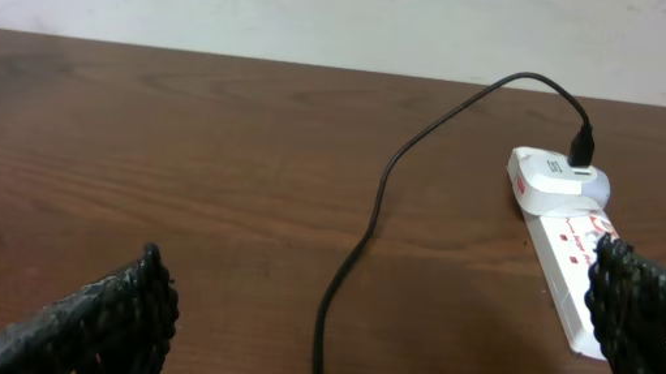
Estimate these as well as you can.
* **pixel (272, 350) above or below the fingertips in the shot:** below
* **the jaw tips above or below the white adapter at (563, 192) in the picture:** below
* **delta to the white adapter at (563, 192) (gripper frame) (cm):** 14.6 to the right, 10.3 down and 20.8 forward
